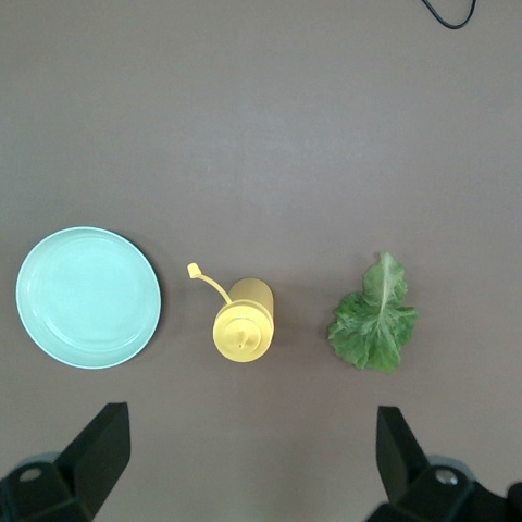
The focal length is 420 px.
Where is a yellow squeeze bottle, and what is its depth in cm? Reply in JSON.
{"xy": [243, 331], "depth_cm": 42.3}
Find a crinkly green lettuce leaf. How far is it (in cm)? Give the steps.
Position in the image: (371, 328)
Opposite edges: (350, 362), (403, 280)
Size in pixels = √((403 − 350)² + (362 − 280)²) = 98 px
True size ≈ 13.6 cm
Distance from the camera = focal length × true size ÷ size in pixels = 420 × 13.6 ÷ 98 = 58.3 cm
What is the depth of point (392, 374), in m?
0.610
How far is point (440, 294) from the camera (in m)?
0.593
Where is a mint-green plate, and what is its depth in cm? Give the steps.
Position in the image: (88, 287)
Opposite edges: (16, 297), (160, 297)
Size in pixels = 160 − 16 = 144 px
True size ≈ 19.8 cm
Distance from the camera = focal length × true size ÷ size in pixels = 420 × 19.8 ÷ 144 = 57.8 cm
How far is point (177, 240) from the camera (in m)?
0.585
